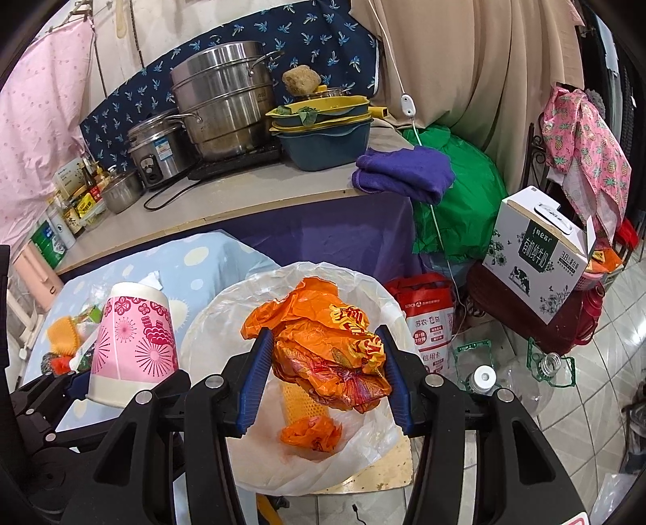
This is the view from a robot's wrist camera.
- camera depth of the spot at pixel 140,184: 706 mm.
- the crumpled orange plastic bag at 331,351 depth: 100 mm.
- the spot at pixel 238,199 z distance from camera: 476 mm.
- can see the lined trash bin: Yes.
